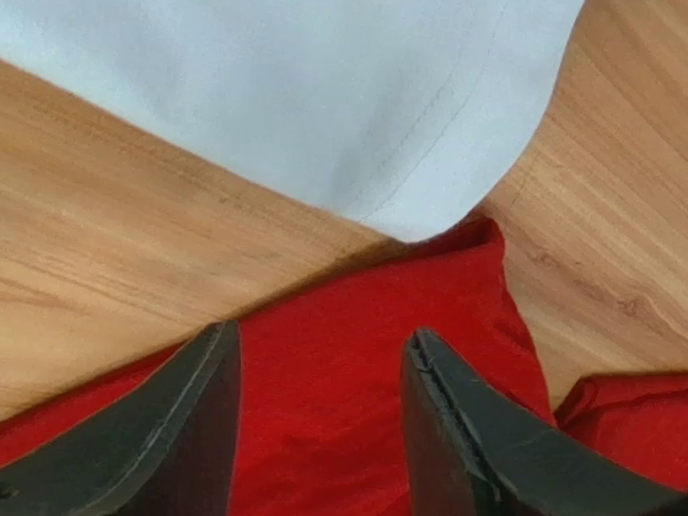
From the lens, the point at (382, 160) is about 17.1 centimetres away.
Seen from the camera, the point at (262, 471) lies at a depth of 23.5 centimetres.
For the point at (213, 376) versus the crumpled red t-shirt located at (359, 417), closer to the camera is the point at (213, 376).
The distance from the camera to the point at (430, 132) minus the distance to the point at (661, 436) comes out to -14.5 centimetres.
